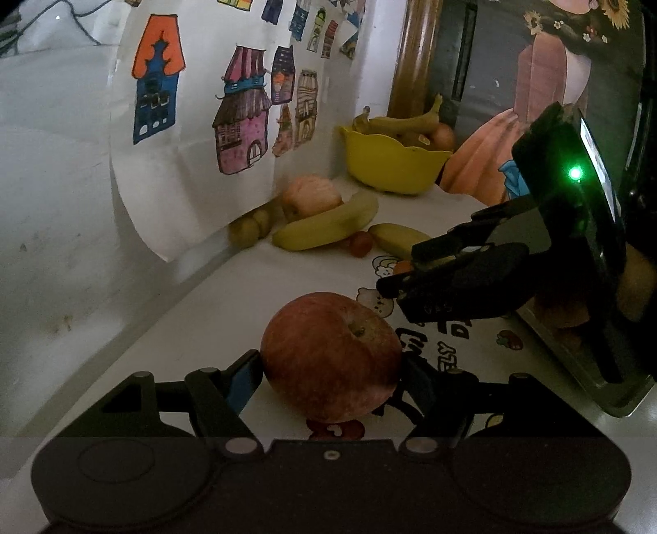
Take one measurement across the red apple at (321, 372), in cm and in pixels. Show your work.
Actual span ~ 5.9 cm
Edges: (284, 401), (387, 323)
Span in the image = sqrt((387 - 284)**2 + (401 - 323)**2) = 129 px
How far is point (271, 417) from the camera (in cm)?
15.2
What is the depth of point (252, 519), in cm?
3.8
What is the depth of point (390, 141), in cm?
43.5
